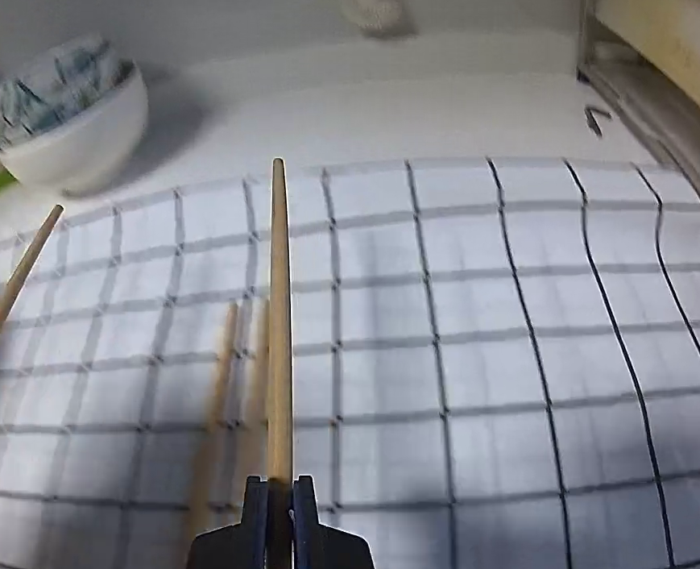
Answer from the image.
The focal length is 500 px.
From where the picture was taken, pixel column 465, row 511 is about 176 mm away.
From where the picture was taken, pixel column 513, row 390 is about 208 mm away.
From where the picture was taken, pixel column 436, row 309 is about 243 mm away.
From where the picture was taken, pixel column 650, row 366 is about 207 mm away.
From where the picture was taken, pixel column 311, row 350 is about 235 mm away.
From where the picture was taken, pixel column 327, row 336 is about 239 mm away.
